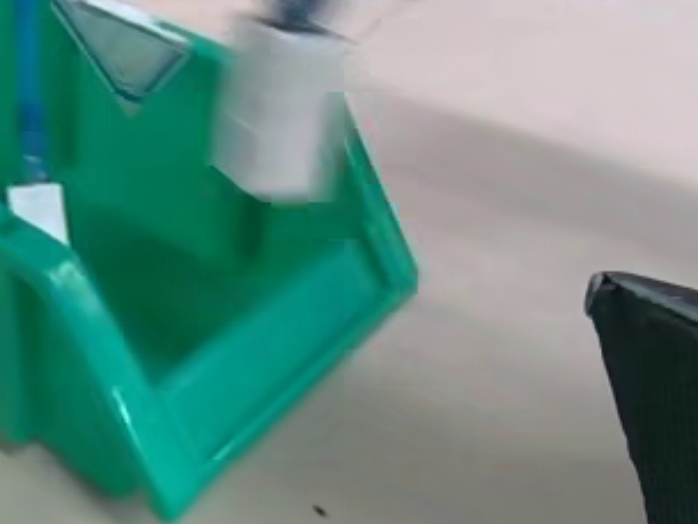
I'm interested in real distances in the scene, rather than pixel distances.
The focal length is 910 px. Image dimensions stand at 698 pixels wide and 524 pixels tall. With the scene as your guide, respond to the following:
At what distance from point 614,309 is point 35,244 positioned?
0.441 feet

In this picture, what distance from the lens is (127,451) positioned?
199mm

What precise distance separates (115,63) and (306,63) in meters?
0.12

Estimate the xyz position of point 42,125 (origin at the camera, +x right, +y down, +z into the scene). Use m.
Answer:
(-0.100, -0.045, 0.287)

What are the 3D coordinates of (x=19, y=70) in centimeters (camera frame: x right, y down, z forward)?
(-10.8, -6.4, 28.8)

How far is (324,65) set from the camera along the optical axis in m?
0.20

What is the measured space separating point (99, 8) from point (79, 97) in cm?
3.0

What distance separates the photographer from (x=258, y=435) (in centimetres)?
22.0

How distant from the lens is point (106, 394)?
195 millimetres

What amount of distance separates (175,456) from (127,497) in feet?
0.10

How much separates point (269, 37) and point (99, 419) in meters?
0.10

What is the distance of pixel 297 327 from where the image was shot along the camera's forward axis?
24.4 cm

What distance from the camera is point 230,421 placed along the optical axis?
0.22m

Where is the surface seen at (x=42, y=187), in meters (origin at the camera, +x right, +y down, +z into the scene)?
(-0.096, -0.024, 0.275)

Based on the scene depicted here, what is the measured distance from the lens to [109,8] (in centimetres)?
28.7

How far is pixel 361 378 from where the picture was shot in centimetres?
27.6

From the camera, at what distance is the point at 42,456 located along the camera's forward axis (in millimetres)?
229

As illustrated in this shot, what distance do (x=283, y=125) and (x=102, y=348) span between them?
0.07 m
